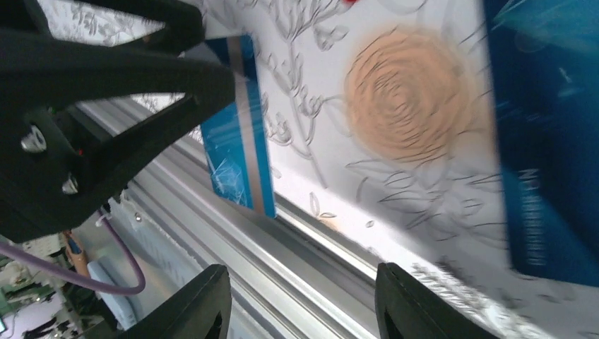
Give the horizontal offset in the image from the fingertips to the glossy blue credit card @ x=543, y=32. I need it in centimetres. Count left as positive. -5.0
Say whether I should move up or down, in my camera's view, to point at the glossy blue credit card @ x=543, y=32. up
